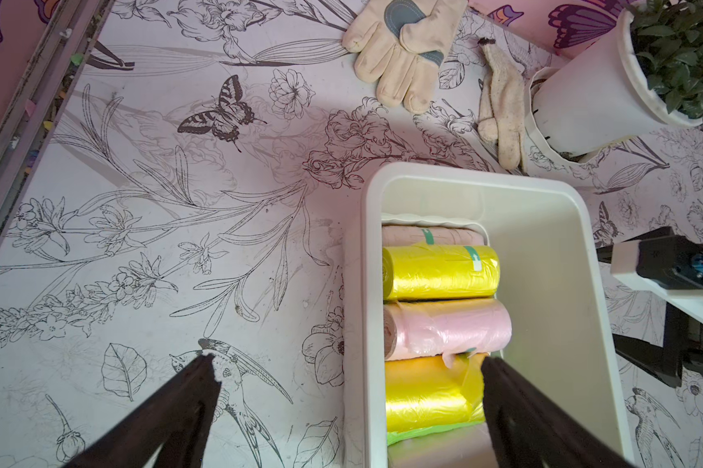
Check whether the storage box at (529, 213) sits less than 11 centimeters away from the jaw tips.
no

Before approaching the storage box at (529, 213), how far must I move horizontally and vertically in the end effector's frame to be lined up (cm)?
right: 18.0 centimeters; down: 3.5 centimeters

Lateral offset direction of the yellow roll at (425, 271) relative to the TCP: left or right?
right

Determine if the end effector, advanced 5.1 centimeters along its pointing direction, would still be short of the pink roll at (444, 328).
yes

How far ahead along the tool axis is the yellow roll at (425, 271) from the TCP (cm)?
14.3 centimeters

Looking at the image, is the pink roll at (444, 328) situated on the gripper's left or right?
right

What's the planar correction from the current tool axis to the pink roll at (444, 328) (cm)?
right: 8.3 centimeters; down: 10.6 centimeters

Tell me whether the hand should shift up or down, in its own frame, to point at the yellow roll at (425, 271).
down

